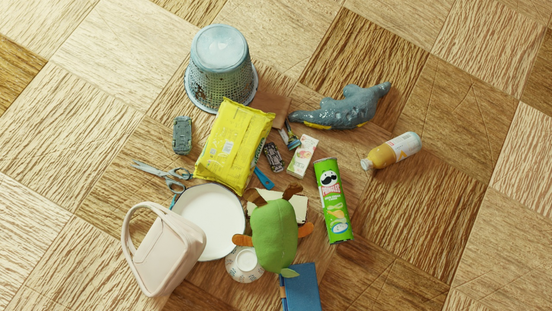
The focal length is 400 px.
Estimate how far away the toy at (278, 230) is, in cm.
100.2
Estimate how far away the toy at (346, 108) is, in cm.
119.3
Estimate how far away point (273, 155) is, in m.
1.12
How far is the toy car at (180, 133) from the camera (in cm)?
113.4
